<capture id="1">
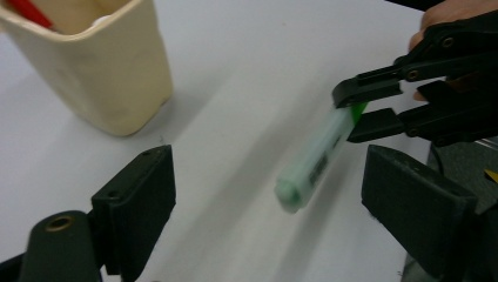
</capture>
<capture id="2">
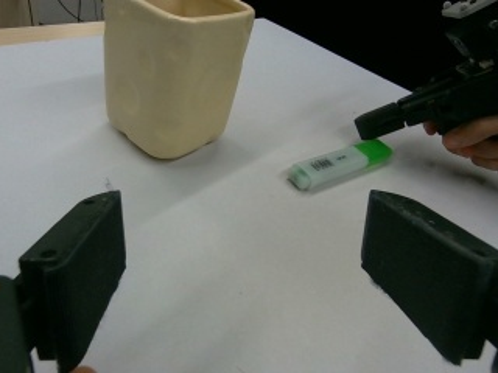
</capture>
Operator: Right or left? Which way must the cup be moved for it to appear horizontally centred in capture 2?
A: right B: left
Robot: A: right
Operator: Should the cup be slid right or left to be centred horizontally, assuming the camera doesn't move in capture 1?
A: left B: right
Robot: B: right
